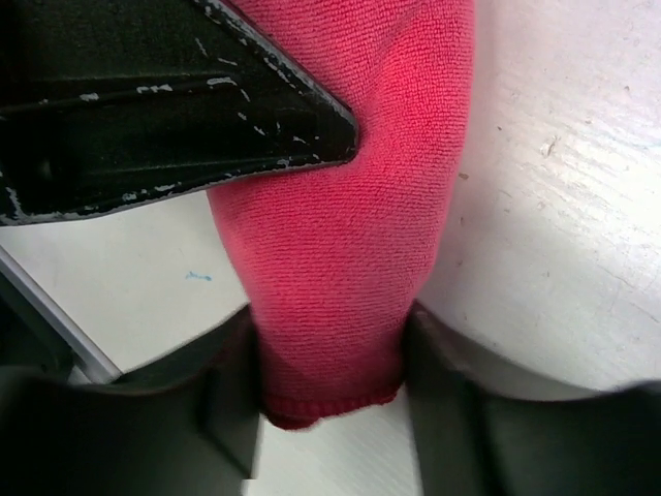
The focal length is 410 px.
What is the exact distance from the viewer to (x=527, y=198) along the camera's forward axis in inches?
5.52

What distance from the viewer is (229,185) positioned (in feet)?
0.37

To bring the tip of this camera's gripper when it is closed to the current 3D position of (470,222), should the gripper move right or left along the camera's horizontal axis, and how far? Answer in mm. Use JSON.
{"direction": "right", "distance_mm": 50}

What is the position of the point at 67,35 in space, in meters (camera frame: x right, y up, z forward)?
(-0.052, 0.042, 0.077)

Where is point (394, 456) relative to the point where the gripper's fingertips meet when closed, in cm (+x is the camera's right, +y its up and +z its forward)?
(2.5, -6.7, 2.0)

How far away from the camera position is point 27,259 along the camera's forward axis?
260 millimetres

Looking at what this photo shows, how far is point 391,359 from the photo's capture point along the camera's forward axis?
4.98 inches

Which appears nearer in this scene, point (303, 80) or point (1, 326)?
point (303, 80)

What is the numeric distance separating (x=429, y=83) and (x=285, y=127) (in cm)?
4.1

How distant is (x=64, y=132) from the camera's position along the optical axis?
0.09 metres

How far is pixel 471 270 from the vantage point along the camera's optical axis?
0.492 feet

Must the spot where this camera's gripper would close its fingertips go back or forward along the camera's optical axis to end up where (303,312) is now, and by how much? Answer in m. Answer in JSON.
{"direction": "back", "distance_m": 0.037}

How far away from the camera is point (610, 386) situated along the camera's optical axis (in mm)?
135

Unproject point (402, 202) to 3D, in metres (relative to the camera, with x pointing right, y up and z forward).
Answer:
(0.017, 0.014, 0.111)

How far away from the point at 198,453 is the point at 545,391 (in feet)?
0.20

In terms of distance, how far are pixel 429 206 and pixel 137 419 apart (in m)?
0.09

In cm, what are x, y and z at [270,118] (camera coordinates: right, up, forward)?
(-1.7, 3.3, 9.8)

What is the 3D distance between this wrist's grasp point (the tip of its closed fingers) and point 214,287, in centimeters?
7.8

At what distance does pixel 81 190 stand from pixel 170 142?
0.02m

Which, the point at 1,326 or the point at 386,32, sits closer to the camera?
the point at 386,32

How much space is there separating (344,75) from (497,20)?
2.77 inches

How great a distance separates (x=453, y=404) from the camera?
7.5 centimetres

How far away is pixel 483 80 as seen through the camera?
0.14m

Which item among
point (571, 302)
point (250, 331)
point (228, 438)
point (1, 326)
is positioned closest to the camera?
point (228, 438)

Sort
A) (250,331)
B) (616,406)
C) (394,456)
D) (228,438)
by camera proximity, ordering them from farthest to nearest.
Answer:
1. (394,456)
2. (250,331)
3. (228,438)
4. (616,406)

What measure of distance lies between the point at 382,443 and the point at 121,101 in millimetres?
156

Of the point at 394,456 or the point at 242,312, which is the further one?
the point at 394,456
